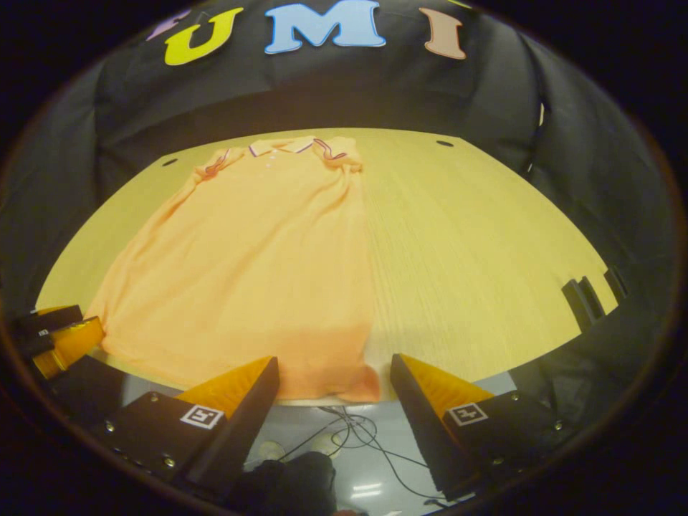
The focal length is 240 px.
camera to the point at x=201, y=125 distance pls
Report lengths in inches. -> Depth: 21.0 inches.
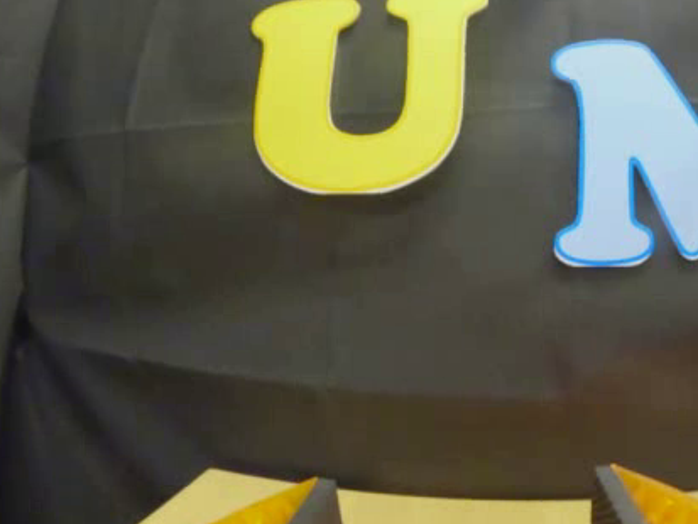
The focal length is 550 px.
camera to the point at x=396, y=239 distance pls
Report lengths in inches. -> Depth: 28.1 inches.
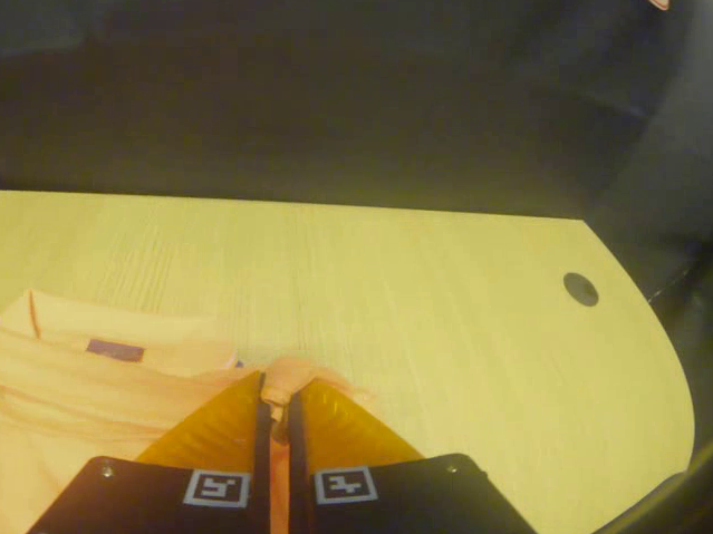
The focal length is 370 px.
camera to the small dark label at x=114, y=350 distance pls
Report lengths in inches. -> Depth: 7.2 inches.
